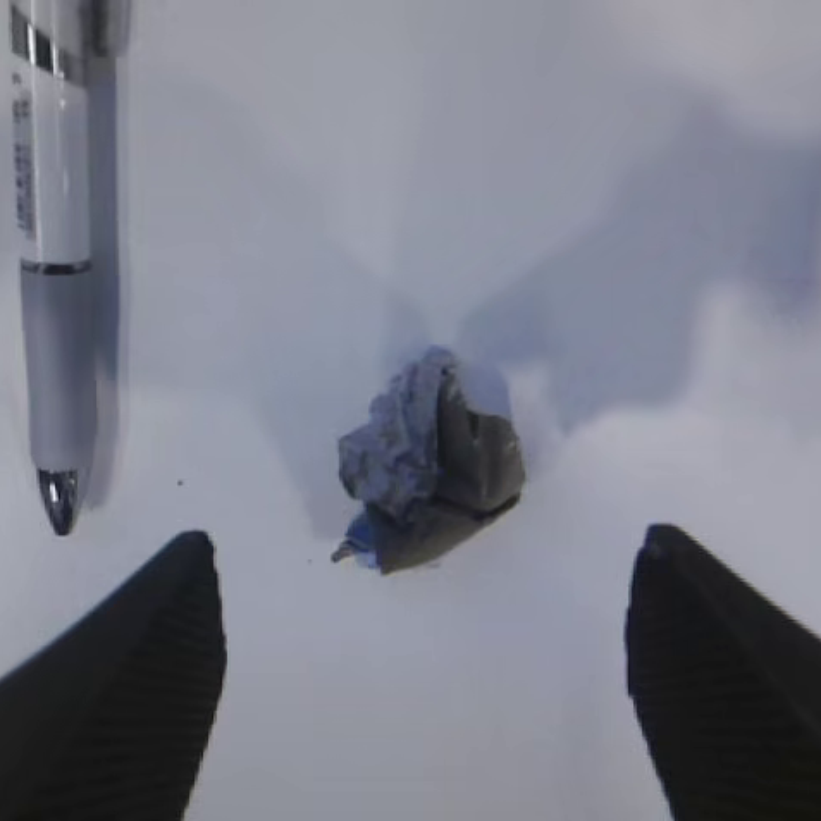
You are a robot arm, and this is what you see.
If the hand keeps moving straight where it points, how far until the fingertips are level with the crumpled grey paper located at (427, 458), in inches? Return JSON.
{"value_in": 1.0}
